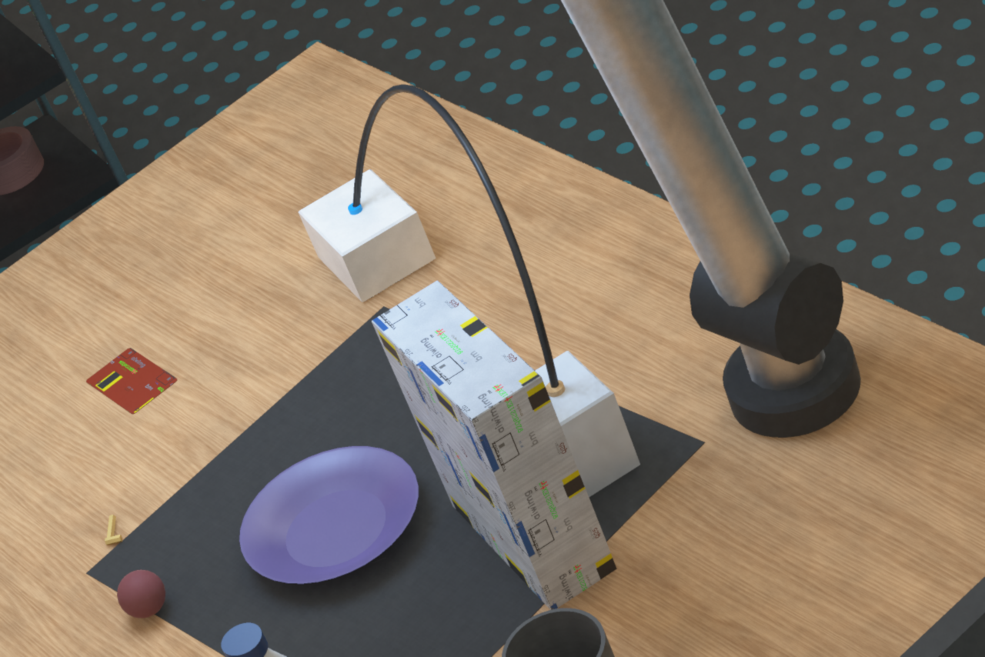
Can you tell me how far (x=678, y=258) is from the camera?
2318 mm

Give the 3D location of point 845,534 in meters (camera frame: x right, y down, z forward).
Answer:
(0.270, 0.157, 2.004)

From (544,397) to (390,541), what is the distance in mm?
254

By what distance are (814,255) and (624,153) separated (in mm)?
387

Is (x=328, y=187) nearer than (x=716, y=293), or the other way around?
(x=716, y=293)

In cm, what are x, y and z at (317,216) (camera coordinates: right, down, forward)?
(-16.2, -10.4, 242.7)

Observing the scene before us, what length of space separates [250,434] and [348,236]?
20.9cm

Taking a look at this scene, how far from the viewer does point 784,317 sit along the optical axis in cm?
202.3

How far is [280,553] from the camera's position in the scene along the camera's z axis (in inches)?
85.48

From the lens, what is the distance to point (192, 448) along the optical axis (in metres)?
2.324

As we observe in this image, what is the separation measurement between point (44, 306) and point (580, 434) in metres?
0.706

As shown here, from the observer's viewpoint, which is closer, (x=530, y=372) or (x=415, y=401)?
(x=530, y=372)

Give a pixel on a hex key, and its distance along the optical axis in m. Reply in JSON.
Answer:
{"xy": [111, 531], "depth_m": 2.261}

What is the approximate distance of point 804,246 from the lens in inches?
128.53

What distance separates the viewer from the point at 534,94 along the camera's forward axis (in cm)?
369.9

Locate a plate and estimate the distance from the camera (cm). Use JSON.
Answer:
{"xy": [328, 515], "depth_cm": 219.4}

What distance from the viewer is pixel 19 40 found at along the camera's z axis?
381.7 centimetres

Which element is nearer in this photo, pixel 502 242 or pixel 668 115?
pixel 668 115

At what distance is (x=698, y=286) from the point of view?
207.1cm
